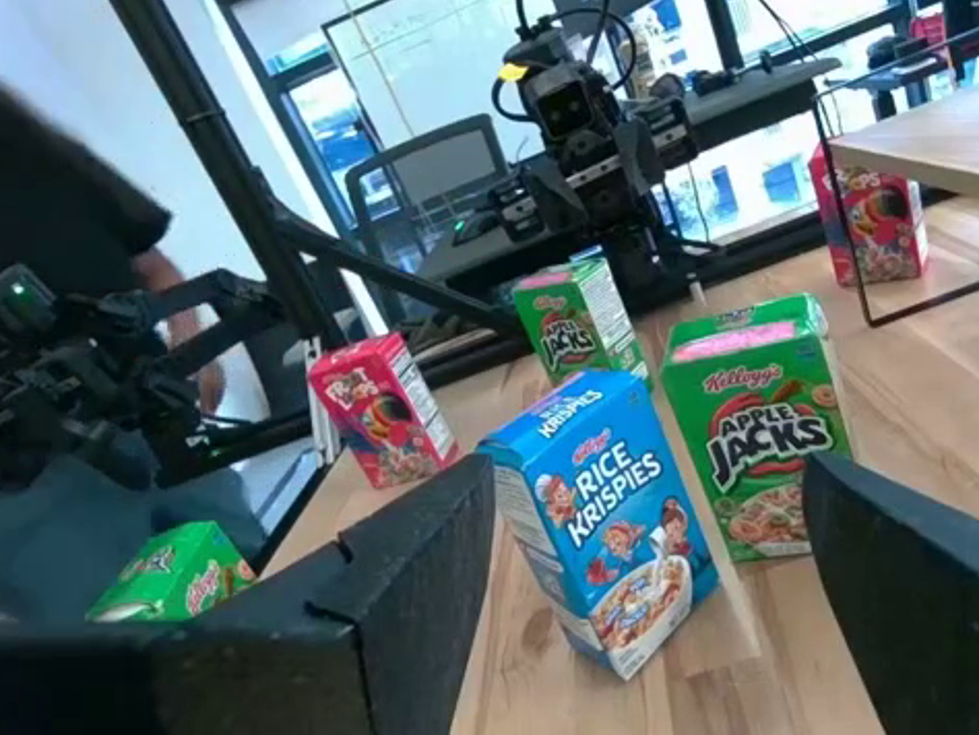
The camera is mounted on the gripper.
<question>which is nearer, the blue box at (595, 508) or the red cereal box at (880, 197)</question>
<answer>blue box</answer>
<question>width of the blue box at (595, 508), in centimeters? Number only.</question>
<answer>7.9</answer>
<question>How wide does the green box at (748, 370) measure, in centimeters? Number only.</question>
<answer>7.0</answer>
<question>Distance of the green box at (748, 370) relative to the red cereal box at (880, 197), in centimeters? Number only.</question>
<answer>34.7</answer>
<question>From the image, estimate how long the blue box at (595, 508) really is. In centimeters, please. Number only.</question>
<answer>12.8</answer>
